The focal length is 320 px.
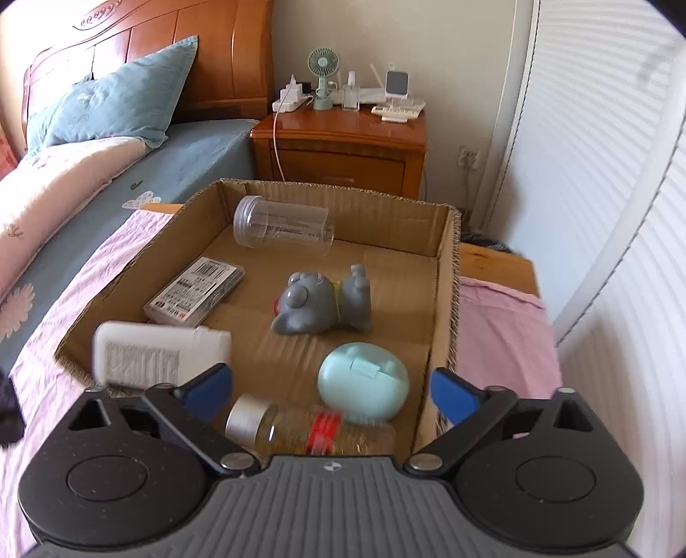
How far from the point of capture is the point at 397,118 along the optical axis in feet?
2.651

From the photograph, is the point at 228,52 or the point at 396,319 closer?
the point at 396,319

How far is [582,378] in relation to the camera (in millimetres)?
391

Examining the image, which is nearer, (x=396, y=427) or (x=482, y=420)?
(x=482, y=420)

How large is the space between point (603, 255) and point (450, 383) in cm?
47.6

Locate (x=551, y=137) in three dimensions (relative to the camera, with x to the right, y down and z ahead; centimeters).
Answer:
(57.4, -41.3, 61.5)

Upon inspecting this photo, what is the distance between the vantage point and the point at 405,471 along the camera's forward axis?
0.178 ft

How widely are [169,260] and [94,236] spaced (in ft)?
1.400

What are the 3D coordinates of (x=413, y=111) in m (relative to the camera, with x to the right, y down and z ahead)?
(0.239, -0.540, 0.812)

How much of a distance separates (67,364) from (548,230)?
35.40 inches

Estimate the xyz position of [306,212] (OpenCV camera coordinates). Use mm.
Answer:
(-24, -75, 284)

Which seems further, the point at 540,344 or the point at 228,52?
the point at 228,52

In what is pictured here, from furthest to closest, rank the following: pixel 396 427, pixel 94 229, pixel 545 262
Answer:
1. pixel 545 262
2. pixel 94 229
3. pixel 396 427

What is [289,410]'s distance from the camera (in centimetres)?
17.2

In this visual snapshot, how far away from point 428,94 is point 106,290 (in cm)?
113.6

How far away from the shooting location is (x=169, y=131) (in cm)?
88.0

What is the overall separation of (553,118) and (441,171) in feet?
1.870

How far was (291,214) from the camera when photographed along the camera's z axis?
0.944 ft

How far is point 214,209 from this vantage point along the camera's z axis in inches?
12.78

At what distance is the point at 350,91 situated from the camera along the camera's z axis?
0.850m

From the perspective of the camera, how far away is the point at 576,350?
0.429 m

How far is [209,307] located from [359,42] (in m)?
1.066

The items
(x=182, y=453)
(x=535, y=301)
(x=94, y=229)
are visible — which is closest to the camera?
(x=182, y=453)
